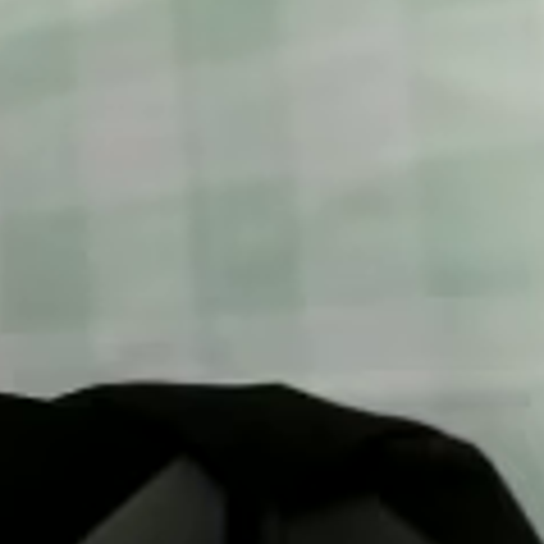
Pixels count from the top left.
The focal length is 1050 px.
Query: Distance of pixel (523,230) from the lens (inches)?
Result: 11.6 inches.
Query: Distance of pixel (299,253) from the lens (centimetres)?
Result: 32.5 centimetres.
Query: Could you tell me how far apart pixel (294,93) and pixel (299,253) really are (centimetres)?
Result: 4.9 centimetres.
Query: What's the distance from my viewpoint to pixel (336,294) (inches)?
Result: 12.6 inches.
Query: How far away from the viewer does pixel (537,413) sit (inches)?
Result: 11.6 inches.
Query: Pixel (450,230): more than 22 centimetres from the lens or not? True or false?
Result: True.
